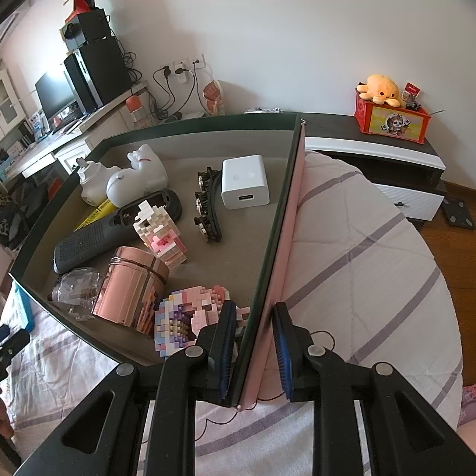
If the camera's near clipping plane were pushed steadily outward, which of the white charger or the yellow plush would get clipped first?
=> the white charger
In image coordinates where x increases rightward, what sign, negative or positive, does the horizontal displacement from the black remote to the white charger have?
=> positive
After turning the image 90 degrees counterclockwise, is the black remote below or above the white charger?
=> below
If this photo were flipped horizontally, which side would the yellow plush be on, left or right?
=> left
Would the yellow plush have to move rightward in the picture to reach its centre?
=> no
